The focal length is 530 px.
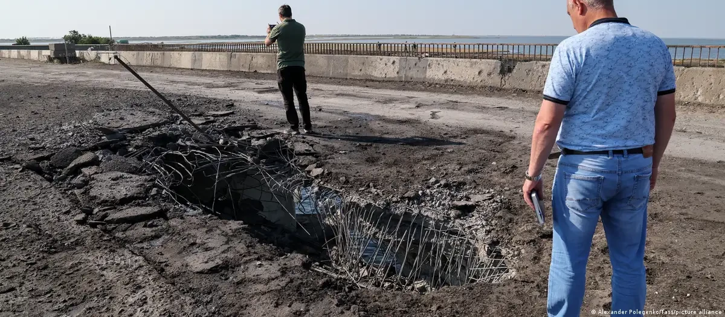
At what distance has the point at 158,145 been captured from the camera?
282 inches

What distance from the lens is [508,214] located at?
16.5 ft

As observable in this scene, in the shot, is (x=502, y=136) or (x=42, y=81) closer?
(x=502, y=136)

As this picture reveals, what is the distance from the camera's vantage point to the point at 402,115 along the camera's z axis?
30.0 feet

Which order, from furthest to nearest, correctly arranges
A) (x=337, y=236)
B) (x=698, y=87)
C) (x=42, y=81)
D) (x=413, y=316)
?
(x=42, y=81), (x=698, y=87), (x=337, y=236), (x=413, y=316)

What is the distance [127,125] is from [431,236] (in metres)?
4.85

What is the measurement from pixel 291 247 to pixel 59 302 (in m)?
2.52

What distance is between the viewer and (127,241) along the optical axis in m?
4.27

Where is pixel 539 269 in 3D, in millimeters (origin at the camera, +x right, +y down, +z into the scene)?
(1330, 836, 3994)

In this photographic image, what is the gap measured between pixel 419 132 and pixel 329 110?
8.08 feet

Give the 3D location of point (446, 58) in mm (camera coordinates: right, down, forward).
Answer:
(1954, -2328, 12398)

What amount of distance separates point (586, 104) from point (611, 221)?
0.59m

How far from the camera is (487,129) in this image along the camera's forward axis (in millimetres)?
7730

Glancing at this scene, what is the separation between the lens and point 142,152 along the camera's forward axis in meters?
6.73

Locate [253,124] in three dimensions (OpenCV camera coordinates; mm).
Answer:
(-1703, -528, 8289)

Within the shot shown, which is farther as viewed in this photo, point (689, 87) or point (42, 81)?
point (42, 81)

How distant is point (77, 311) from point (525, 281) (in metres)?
2.93

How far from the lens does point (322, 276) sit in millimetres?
3814

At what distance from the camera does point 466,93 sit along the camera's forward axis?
11203 millimetres

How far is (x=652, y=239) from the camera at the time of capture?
161 inches

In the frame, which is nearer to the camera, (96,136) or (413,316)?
(413,316)

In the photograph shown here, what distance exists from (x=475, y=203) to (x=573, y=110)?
120 inches

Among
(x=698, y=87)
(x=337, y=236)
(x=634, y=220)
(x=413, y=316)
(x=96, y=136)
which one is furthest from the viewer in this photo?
(x=698, y=87)
